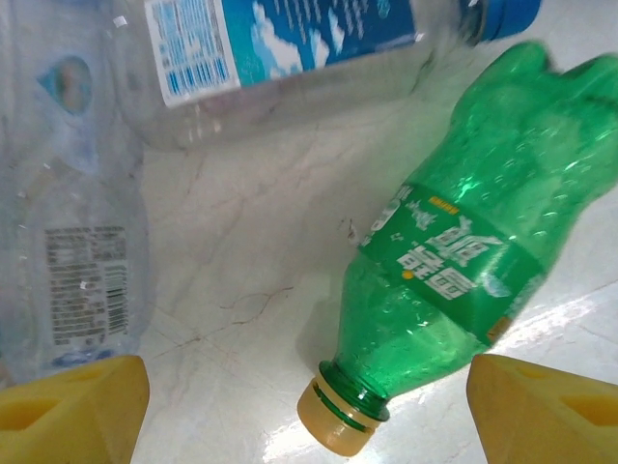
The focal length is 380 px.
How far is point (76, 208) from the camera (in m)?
0.135
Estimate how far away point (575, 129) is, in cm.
11.9
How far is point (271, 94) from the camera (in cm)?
13.8
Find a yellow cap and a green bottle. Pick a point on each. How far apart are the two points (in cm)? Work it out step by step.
Yellow cap: at (340, 437), depth ≈ 13.4 cm
Green bottle: at (468, 239), depth ≈ 11.6 cm
Difference in the image plane ≈ 8.0 cm
Depth difference = 13.4 - 11.6 = 1.8 cm
Total distance = √(difference in the image plane² + depth difference²) = √(8.0² + 1.8²) = 8.2 cm
